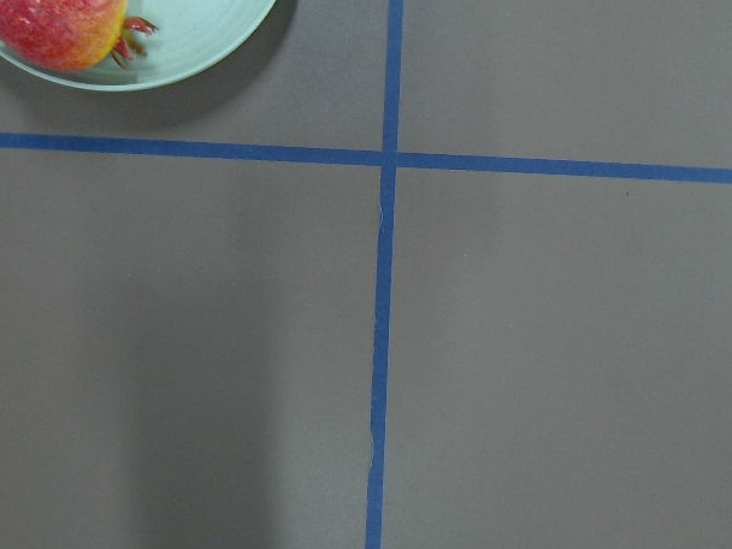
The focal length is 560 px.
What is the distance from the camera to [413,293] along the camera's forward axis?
1.237ft

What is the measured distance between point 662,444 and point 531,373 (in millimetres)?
105

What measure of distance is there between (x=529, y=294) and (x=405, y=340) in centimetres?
9.1

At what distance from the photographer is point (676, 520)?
15.20 inches

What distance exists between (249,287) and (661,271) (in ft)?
0.93

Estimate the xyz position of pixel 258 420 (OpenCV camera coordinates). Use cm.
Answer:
(-7.2, 9.8, 37.0)

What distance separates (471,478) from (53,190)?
0.34 m

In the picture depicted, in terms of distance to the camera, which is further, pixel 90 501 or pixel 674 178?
pixel 674 178

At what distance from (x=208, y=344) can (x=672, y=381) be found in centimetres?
31.8

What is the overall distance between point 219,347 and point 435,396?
14.9cm

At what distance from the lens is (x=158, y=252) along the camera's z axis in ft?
1.21

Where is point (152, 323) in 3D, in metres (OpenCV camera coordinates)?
(-0.142, 0.032, 0.366)

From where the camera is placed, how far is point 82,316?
36.4cm

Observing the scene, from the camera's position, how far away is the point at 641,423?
38.5 centimetres

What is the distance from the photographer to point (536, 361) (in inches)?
15.01

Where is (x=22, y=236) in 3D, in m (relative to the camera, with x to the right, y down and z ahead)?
(-0.226, -0.025, 0.362)

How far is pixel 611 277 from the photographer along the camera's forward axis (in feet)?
1.26

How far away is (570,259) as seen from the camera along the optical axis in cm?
38.3

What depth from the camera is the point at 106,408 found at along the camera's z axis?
364mm
